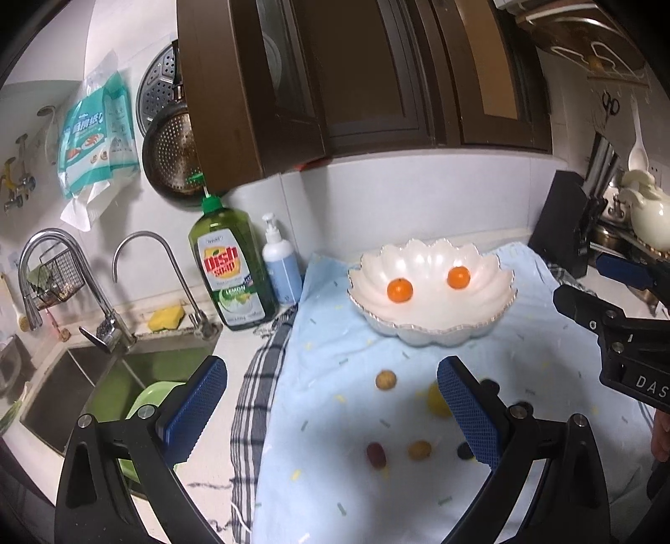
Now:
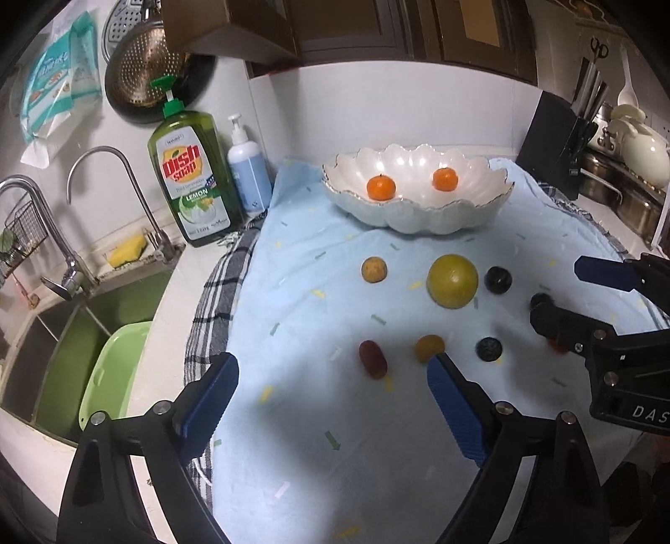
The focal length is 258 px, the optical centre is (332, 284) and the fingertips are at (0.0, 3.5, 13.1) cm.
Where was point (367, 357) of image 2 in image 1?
[372, 454]
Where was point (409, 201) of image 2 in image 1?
[418, 327]
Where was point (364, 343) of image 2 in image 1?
[371, 443]
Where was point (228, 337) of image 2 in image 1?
[266, 426]
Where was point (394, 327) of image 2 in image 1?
[396, 430]
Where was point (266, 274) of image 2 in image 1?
[297, 375]
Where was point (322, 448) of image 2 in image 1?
[334, 514]
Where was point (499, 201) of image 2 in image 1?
[502, 313]
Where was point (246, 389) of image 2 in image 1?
[281, 469]
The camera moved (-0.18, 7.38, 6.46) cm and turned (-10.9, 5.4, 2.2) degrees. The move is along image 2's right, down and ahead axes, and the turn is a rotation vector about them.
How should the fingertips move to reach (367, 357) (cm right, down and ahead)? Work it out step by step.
In image 1: (372, 454)
Lens distortion: too large to triangulate
Estimated depth ≈ 18.7 cm
Right of the camera ≈ 2.7 cm
Down from the camera ≈ 5.4 cm
From the fingertips = (right, down, depth) - fingertips = (2.7, 5.4, 18.7) - (0.0, 3.5, 13.1) = (2.7, 1.9, 5.6) cm
Between the fingers? no
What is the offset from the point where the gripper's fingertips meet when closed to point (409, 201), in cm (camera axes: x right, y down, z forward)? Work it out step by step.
In image 1: (418, 327)
Lens distortion: too large to triangulate
Estimated depth ≈ 23.8 cm
Right of the camera ≈ 7.7 cm
Down from the camera ≈ -8.2 cm
From the fingertips = (right, down, depth) - fingertips = (7.7, -8.2, 23.8) - (0.0, 3.5, 13.1) = (7.7, -11.7, 10.7) cm
Between the fingers? no
